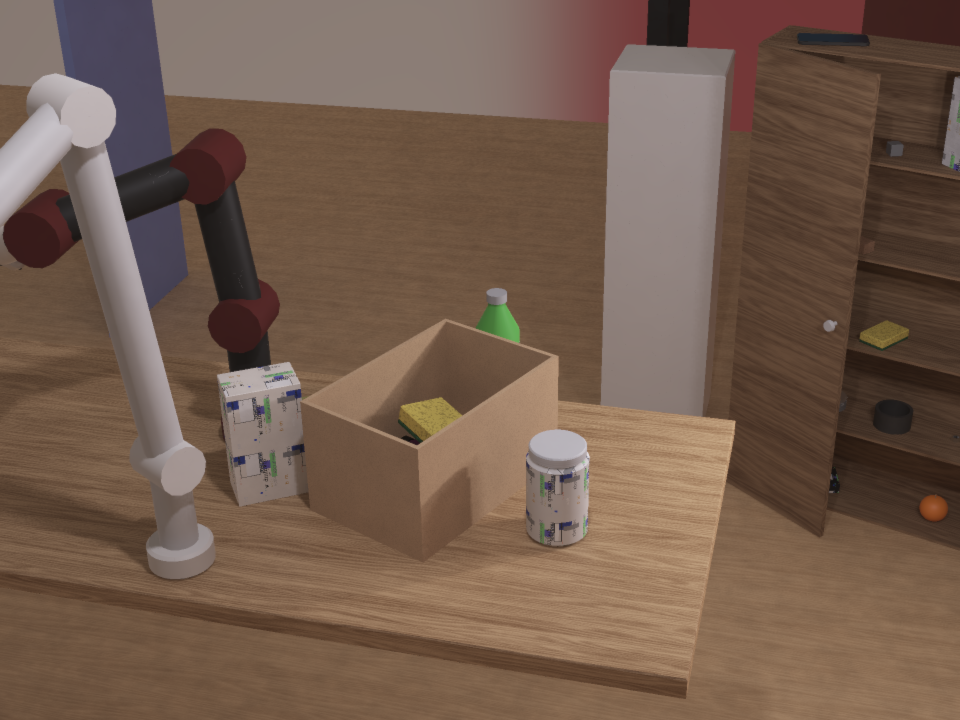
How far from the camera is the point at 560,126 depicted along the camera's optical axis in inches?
246.06

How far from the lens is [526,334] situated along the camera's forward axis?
4353 millimetres

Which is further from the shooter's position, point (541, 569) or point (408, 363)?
point (408, 363)

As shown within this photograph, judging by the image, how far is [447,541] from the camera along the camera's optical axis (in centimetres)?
173.3

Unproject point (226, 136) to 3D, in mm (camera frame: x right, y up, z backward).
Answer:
(-343, 302, -1801)

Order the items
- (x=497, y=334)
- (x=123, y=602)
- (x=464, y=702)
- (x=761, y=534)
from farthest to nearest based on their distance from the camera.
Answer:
(x=761, y=534), (x=464, y=702), (x=497, y=334), (x=123, y=602)

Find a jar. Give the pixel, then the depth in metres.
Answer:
(557,488), 1.677 metres

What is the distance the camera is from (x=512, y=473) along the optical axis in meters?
1.818

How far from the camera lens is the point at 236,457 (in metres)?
1.784

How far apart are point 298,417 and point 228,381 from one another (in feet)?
0.343

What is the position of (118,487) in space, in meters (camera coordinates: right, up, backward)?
(-0.507, -0.179, -1.868)

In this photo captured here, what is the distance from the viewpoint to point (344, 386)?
1.785 metres

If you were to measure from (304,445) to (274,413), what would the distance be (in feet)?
0.198

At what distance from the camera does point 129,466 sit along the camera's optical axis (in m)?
1.916

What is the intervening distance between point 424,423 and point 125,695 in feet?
4.638

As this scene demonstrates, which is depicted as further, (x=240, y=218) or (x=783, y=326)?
(x=783, y=326)

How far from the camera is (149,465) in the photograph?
1612 mm

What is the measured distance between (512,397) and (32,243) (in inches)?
25.72
